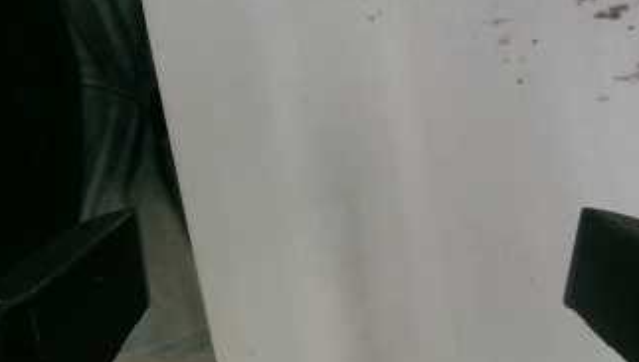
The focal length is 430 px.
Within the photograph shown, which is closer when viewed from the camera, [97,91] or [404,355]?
[404,355]

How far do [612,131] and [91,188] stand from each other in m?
0.35

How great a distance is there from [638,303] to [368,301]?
0.15m

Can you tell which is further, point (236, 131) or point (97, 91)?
point (97, 91)

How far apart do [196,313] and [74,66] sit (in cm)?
21.8

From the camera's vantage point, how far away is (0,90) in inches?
11.26

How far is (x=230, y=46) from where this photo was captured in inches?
9.17

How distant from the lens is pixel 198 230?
0.23 m

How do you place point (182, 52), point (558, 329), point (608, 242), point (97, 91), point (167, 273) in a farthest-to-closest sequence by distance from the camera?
point (97, 91) > point (167, 273) > point (182, 52) > point (558, 329) > point (608, 242)

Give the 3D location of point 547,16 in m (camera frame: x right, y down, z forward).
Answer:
(0.115, -0.083, 0.220)

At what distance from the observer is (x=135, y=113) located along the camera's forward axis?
0.38 metres

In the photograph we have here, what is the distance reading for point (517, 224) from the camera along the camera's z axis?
21.6 centimetres

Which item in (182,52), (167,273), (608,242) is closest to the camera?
(608,242)

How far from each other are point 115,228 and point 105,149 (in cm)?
30.7

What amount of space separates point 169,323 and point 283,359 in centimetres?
15.5

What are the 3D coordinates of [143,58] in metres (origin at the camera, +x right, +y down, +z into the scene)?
(-0.160, -0.111, 0.391)

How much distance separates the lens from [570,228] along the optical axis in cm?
21.4

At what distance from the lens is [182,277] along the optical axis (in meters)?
0.33

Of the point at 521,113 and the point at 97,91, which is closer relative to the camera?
the point at 521,113

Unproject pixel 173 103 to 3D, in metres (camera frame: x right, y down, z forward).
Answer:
(-0.080, -0.042, 0.234)

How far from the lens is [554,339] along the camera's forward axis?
21.2cm

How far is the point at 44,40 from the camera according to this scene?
0.32 metres

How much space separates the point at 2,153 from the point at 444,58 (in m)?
0.28
